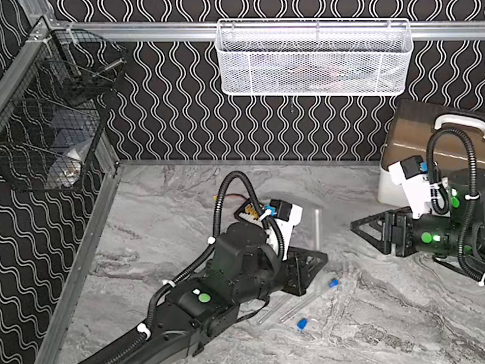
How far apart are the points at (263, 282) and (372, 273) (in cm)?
43.1
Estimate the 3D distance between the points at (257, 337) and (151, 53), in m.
0.681
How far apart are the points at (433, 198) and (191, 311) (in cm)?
37.7
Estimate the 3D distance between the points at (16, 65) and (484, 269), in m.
0.896
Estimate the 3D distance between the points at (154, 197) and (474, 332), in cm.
83.5
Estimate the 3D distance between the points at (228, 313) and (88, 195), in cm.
76.1
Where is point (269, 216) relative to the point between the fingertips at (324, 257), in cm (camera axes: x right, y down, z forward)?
-8.9, -7.4, -9.8
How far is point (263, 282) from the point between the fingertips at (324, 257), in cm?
15.2
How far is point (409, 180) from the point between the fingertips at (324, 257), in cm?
20.8
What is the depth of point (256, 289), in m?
0.649
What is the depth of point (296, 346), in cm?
90.9
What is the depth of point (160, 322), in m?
0.536
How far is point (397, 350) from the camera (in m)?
0.905
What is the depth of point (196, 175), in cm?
120.2
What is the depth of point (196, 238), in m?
1.080
